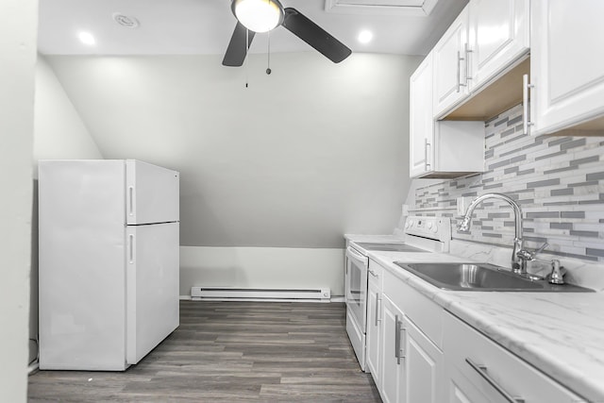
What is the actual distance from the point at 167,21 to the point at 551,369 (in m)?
2.74

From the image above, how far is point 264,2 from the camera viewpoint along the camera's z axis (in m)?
1.49

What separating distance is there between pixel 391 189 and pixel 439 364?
2.55m

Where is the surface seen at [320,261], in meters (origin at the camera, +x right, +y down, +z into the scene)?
(0.24, 0.77, 4.16)

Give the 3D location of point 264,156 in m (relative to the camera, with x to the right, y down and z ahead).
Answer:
(-0.38, -0.46, 3.31)

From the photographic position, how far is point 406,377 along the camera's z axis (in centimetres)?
146

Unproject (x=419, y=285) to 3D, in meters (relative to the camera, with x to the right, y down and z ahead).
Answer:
(0.46, 0.33, 1.27)

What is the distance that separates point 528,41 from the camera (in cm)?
113

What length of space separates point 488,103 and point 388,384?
155cm

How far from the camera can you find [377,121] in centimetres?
304

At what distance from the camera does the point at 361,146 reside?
3213 millimetres

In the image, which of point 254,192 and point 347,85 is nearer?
point 347,85

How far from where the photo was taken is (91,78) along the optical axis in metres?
2.88

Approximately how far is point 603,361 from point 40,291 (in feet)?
9.89

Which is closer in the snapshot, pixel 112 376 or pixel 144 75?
pixel 112 376

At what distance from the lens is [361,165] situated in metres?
3.35

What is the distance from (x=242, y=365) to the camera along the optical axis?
2.43 m

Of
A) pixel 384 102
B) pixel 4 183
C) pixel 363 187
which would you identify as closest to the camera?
pixel 4 183

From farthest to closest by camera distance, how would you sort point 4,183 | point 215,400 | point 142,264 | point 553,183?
point 142,264, point 215,400, point 553,183, point 4,183

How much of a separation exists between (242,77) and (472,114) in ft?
6.12

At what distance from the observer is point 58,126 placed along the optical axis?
2.88 m

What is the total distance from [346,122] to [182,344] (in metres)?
2.46
